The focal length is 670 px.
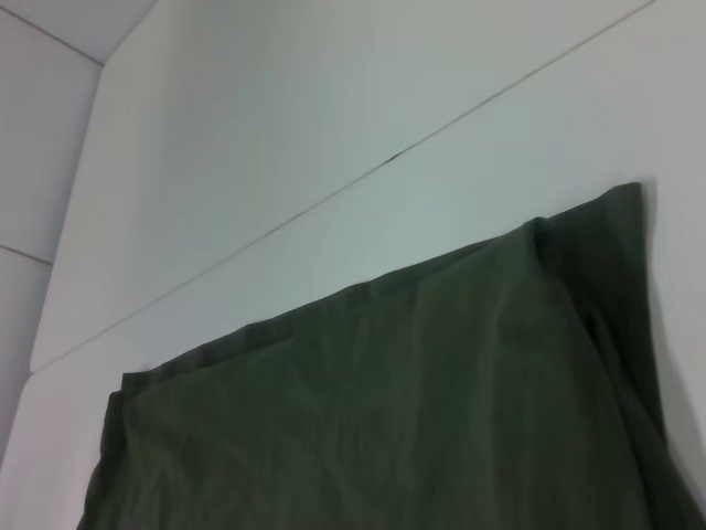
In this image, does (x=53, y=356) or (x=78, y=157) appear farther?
(x=78, y=157)

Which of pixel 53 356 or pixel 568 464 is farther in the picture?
pixel 53 356

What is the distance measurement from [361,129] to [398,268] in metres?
0.147

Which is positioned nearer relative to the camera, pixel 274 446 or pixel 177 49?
pixel 274 446

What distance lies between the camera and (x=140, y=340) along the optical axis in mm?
699

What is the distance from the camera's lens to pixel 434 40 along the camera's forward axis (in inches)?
19.65

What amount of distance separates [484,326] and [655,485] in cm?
11.2

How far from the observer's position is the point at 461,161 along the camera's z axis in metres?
0.428

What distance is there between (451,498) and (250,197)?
0.377m

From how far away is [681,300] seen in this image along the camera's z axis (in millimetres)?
292

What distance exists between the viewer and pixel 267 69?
27.76 inches

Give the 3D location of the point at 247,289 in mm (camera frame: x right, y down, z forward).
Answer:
(-96, 19, 572)

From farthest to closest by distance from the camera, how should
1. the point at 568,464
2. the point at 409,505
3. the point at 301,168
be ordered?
1. the point at 301,168
2. the point at 409,505
3. the point at 568,464

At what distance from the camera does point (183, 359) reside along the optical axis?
0.609 metres

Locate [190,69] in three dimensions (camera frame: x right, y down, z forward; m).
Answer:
(-0.222, -0.262, 0.885)

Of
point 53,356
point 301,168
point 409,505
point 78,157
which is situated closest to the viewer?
point 409,505

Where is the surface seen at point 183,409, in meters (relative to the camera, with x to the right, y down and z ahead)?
(-0.147, 0.118, 0.564)

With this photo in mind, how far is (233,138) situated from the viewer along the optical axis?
708 millimetres

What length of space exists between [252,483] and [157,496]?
130 mm

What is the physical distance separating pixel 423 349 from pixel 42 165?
0.928m

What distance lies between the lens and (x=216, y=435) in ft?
1.697

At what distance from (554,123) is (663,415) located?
0.177 m

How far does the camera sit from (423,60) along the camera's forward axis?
0.501 meters
